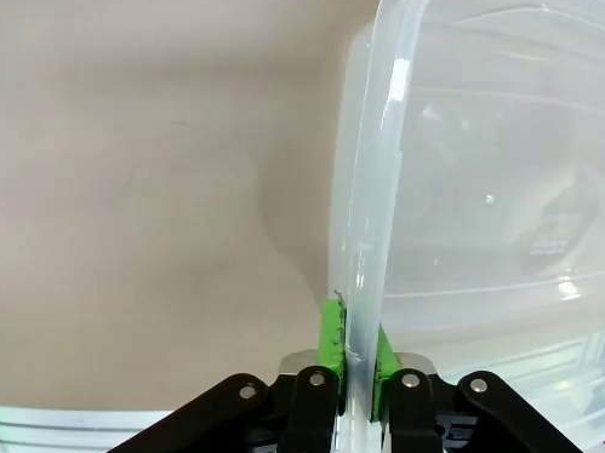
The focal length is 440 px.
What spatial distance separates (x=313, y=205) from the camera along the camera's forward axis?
209 millimetres

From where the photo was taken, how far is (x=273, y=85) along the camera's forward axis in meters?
0.19

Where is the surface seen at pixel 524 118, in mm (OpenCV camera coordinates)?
(118, -58, 210)

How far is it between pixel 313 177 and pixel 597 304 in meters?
0.24

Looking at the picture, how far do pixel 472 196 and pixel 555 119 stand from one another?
2.75 inches

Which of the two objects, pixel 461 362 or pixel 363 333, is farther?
pixel 461 362

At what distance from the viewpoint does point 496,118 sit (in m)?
0.21

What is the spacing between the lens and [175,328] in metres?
0.21

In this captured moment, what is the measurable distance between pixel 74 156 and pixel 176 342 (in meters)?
0.11

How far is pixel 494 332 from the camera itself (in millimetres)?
255

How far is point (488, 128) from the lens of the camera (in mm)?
208

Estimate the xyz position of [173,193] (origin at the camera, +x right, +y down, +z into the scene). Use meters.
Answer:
(-0.058, -0.015, 0.192)

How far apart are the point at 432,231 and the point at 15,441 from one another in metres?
0.48

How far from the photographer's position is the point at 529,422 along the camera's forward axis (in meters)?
0.09

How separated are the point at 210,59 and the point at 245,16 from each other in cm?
2.4

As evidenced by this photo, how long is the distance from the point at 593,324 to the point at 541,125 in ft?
0.57

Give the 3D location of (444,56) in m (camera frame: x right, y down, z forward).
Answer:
(0.067, -0.081, 0.191)

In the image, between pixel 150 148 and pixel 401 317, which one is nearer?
pixel 150 148

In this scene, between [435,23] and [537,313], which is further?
[537,313]

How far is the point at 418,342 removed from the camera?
24.6 centimetres

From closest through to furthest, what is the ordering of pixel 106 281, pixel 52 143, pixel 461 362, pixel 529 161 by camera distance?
pixel 52 143 → pixel 106 281 → pixel 529 161 → pixel 461 362

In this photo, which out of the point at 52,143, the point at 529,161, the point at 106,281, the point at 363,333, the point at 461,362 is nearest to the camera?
the point at 363,333

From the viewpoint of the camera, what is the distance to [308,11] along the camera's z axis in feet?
0.58
